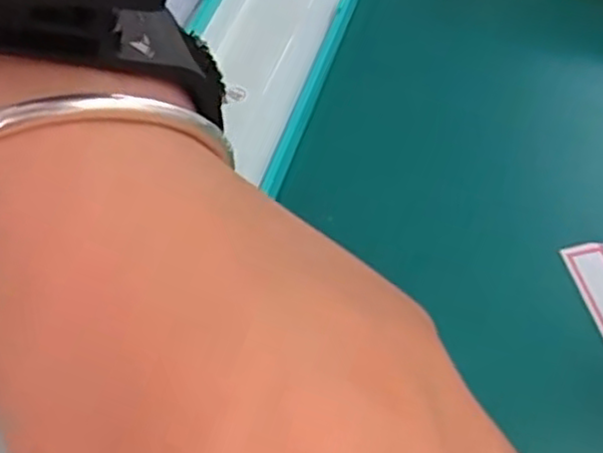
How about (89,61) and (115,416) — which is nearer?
(115,416)

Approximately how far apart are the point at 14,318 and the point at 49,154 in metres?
0.032

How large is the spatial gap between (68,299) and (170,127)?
47 mm

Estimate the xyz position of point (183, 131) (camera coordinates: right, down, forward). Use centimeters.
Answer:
(-2.5, -2.0, 14.9)

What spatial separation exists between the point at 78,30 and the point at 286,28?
0.687 ft

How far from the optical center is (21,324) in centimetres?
12.2

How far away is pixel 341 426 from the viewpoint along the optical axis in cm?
10.3

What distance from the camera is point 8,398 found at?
0.410ft

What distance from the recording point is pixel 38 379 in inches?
4.72

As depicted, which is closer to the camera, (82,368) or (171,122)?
(82,368)

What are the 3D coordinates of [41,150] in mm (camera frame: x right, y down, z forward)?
(-50, -15, 135)

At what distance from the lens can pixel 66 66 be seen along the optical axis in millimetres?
145

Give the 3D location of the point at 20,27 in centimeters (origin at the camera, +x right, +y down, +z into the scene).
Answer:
(-5.3, -3.8, 13.4)

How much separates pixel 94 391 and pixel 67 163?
4.5cm

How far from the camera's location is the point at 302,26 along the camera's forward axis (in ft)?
1.112

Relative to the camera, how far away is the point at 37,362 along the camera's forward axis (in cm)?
11.9

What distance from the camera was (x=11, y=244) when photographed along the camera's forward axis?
12.8 cm

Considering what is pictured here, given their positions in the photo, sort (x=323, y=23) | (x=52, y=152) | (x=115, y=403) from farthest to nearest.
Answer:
1. (x=323, y=23)
2. (x=52, y=152)
3. (x=115, y=403)

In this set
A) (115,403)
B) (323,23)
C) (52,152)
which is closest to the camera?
(115,403)

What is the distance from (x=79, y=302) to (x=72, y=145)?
0.119 ft

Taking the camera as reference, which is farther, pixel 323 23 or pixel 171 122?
pixel 323 23

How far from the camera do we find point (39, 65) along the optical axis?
0.469 ft
